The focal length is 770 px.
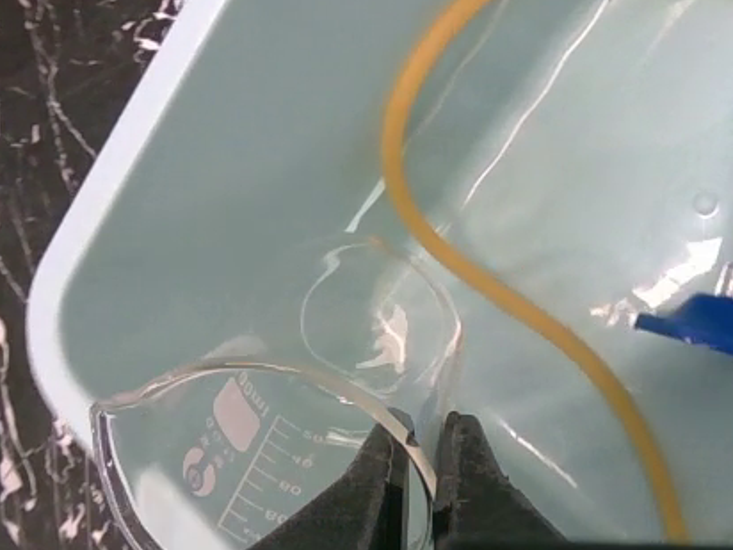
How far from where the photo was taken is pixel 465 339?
0.998 feet

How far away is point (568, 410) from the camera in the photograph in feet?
0.937

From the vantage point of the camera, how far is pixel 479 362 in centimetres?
30.2

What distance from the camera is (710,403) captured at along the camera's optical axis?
0.260 meters

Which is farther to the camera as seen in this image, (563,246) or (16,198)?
(16,198)

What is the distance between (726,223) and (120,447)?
207 millimetres

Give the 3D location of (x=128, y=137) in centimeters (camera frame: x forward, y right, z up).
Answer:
(20.1, -5.7, 3.3)

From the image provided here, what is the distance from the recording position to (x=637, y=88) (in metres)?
0.276

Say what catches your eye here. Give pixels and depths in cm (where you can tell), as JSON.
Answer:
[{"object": "tan tubing", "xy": [426, 244], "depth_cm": 30.5}, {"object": "teal bin", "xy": [185, 137], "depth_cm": 20.9}, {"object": "glass beaker", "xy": [230, 449]}]

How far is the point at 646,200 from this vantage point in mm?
273

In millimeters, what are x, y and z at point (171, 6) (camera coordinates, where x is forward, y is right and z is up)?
(383, -88, 123)

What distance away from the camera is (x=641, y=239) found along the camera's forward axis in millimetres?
273

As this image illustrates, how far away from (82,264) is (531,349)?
162 millimetres

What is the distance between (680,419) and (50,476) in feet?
1.048

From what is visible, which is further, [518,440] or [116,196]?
[518,440]

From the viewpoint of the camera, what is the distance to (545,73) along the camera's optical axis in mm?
293

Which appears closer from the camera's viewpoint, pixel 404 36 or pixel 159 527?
pixel 159 527

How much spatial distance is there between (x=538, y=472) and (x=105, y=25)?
11.61 inches
